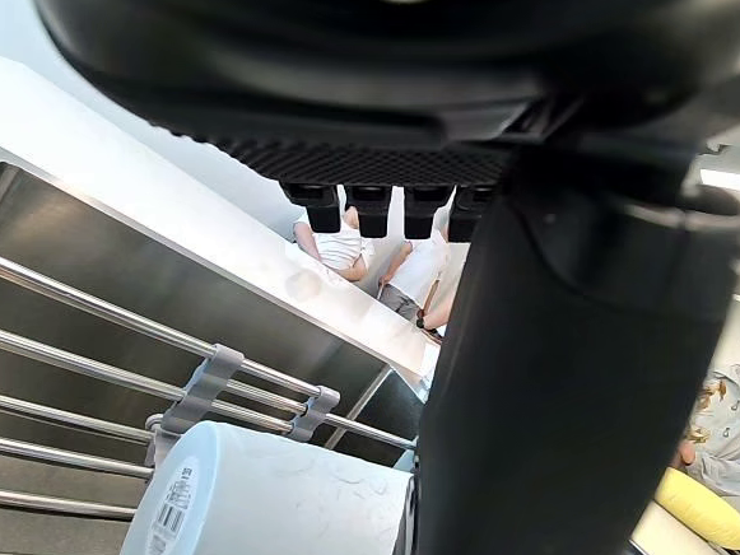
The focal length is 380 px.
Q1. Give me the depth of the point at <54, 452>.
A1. 24.5 cm

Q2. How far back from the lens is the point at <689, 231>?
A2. 3.9 cm

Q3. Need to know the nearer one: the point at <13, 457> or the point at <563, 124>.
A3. the point at <563, 124>

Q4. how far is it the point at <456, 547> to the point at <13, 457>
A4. 29.3 cm

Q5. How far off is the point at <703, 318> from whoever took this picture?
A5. 4.0 cm

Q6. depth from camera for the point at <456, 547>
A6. 5.9 cm

